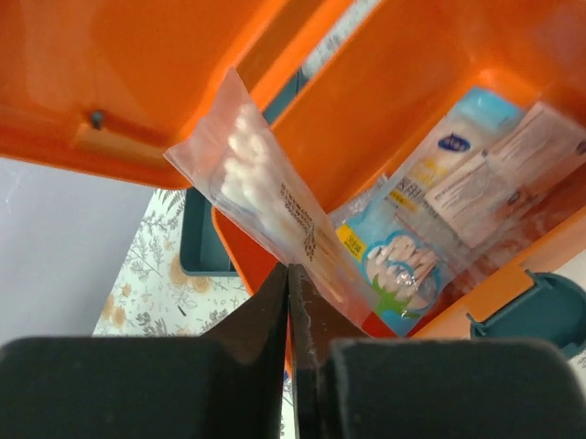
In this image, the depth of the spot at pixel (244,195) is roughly 13 centimeters.
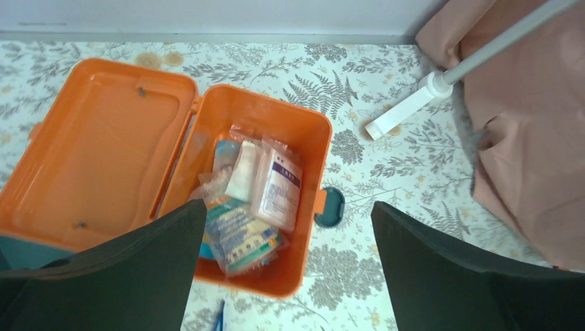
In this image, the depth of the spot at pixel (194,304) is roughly 39 centimeters.
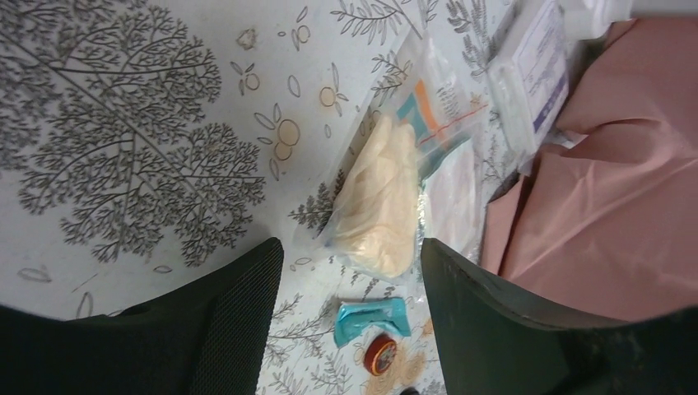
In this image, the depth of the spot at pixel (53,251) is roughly 10 centimeters.
